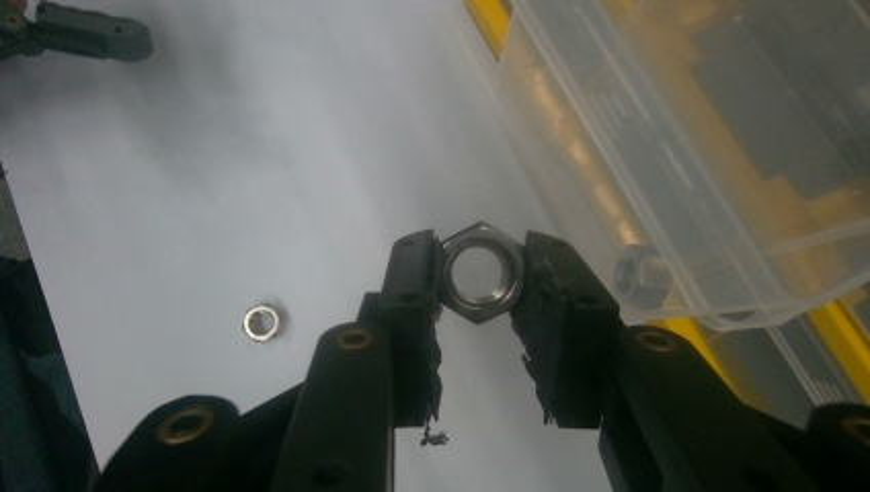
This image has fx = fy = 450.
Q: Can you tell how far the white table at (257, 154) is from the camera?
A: Roughly 30.0 centimetres from the viewpoint.
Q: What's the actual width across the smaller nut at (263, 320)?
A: Somewhere near 2.1 centimetres.
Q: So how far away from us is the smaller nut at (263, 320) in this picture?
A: About 27.4 centimetres.
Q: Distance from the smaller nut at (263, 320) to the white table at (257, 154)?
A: About 11.2 centimetres, straight-line.
